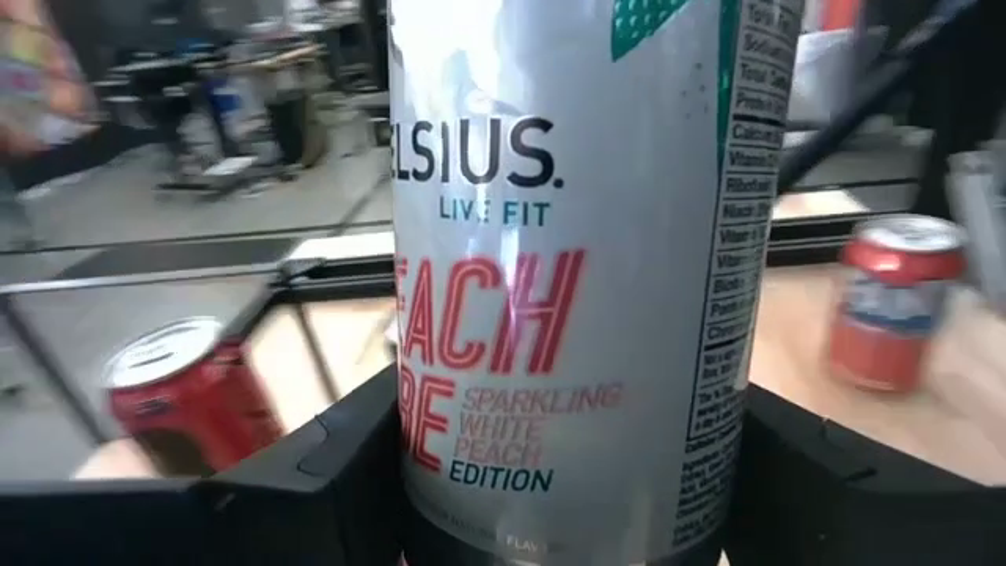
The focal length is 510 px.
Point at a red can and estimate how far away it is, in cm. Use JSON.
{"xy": [903, 257], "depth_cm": 32.3}
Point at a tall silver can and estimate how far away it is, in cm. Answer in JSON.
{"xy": [588, 110], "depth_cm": 5.7}
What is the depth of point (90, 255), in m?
3.15
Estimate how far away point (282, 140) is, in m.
3.93
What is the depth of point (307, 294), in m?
0.61
